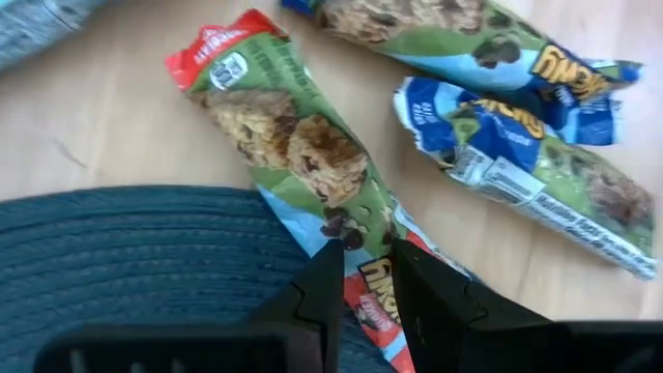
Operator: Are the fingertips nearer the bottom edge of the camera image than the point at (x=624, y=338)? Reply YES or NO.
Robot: NO
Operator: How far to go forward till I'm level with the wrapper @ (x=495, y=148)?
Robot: roughly 0.5in
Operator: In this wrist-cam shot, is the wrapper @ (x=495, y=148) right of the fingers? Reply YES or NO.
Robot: YES
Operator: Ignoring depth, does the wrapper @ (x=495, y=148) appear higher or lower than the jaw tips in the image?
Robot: higher
